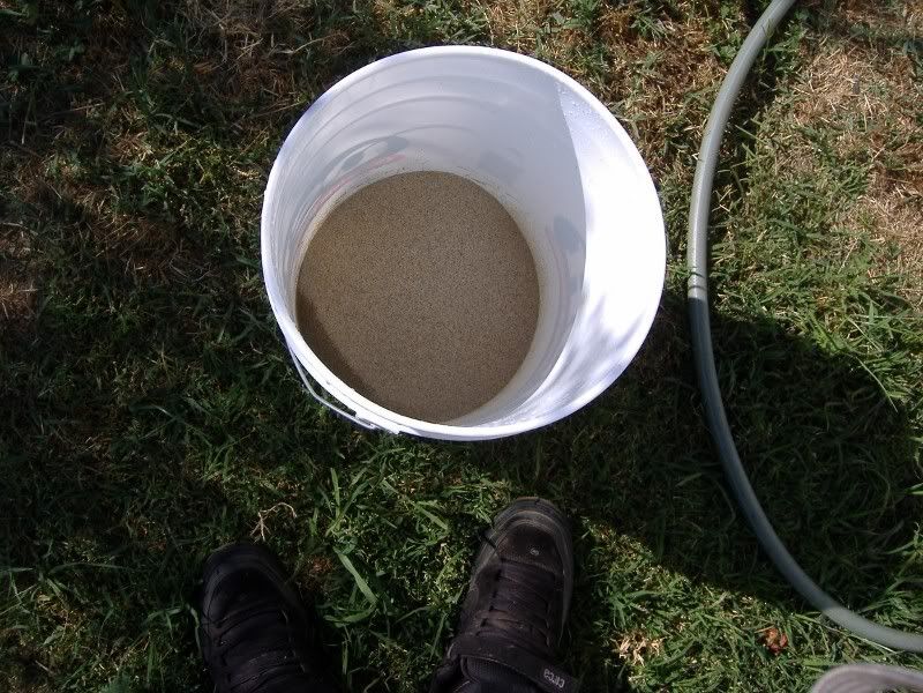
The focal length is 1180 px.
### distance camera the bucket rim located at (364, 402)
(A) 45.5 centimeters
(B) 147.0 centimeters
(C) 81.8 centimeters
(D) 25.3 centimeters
C

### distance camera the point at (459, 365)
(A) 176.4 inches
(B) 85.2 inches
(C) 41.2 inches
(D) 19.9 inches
C

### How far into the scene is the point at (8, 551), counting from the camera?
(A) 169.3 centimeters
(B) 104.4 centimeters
B

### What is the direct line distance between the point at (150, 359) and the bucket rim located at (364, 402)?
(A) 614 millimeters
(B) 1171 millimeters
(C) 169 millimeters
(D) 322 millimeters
D

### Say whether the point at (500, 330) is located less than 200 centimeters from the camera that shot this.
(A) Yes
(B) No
A

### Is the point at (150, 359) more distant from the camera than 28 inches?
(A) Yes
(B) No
A

